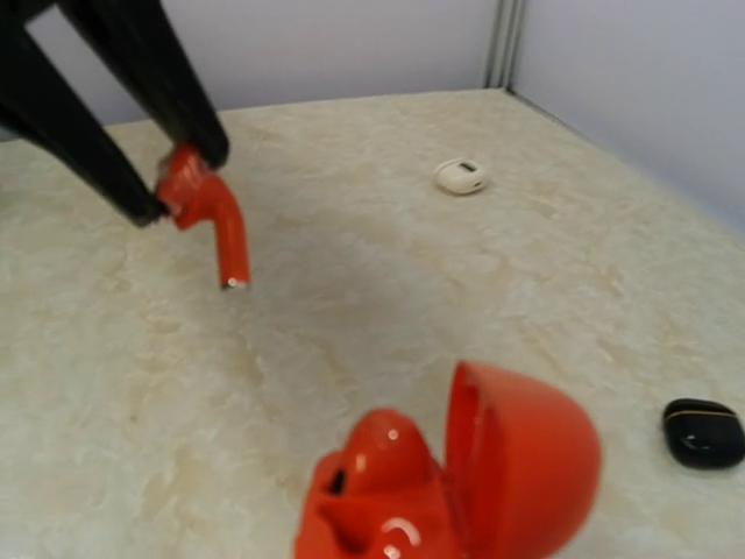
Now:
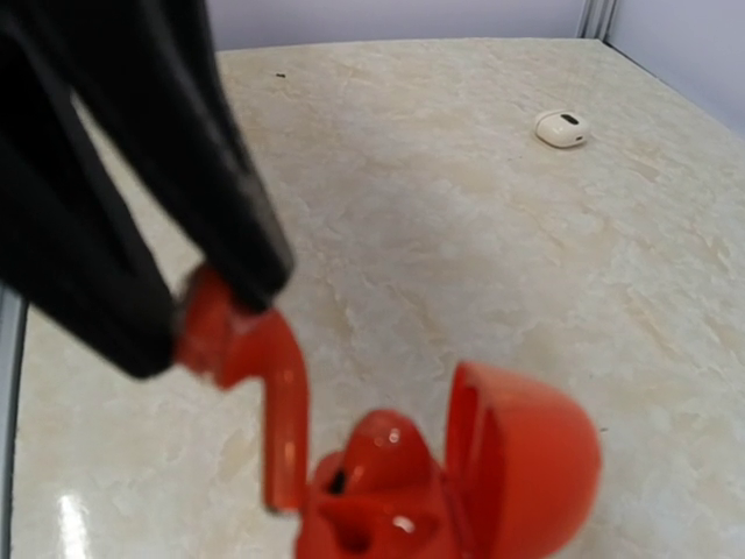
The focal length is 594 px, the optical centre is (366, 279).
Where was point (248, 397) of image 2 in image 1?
[167, 442]
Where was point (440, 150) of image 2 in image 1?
[346, 205]
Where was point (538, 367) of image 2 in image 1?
[438, 398]
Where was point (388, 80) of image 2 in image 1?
[298, 141]
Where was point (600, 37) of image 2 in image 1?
[503, 86]
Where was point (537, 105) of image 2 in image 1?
[439, 156]
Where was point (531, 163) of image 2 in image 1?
[432, 211]
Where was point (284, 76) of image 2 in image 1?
hidden
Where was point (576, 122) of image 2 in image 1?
[475, 169]
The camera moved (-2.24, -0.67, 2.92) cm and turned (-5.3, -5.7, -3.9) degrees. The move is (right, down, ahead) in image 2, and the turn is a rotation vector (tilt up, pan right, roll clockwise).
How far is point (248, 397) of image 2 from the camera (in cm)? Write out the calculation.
Same point in image 1: (167, 442)
Lens distortion: too large to triangulate
Depth ≈ 30.3 cm
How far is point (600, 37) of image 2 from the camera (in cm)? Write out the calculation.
Same point in image 1: (503, 86)
Lens distortion: too large to triangulate
Depth ≈ 83.5 cm
